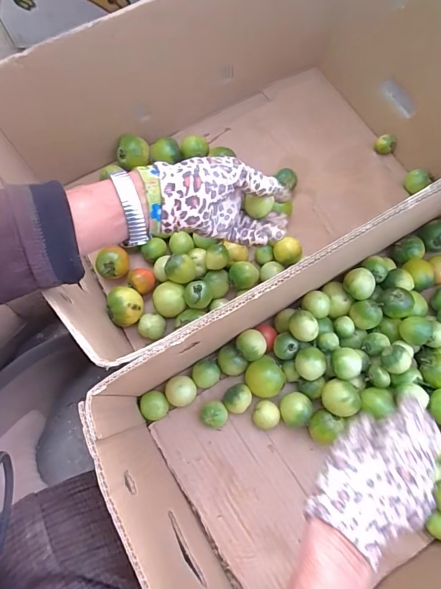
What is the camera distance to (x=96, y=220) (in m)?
0.31

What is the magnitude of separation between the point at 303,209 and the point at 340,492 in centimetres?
40.9

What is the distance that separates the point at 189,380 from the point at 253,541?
203mm

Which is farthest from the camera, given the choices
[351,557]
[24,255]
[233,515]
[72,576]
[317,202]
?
[317,202]

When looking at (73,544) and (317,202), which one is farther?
(317,202)

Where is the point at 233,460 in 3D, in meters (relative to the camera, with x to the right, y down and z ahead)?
(0.017, 0.210, 0.473)

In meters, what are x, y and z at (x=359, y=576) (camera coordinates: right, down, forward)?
(0.095, 0.193, 0.255)

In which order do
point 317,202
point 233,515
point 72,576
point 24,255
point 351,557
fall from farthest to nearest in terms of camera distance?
point 317,202
point 233,515
point 72,576
point 24,255
point 351,557

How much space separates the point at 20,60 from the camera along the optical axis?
389 mm

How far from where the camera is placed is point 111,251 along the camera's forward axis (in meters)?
0.50

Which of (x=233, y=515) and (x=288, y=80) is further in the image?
(x=288, y=80)

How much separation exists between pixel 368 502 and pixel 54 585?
27.8 cm

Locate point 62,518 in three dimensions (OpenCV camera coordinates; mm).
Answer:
(-153, 217, 361)

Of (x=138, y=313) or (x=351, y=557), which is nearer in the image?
(x=351, y=557)

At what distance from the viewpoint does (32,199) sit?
29.0 centimetres

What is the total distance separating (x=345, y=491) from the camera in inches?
10.99

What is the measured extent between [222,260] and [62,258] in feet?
0.75

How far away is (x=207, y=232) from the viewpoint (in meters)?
0.37

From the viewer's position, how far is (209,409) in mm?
459

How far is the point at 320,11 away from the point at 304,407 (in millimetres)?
582

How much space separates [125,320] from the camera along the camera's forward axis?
1.575 ft

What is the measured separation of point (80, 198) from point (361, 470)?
0.31m

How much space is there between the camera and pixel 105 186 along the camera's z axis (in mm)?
317
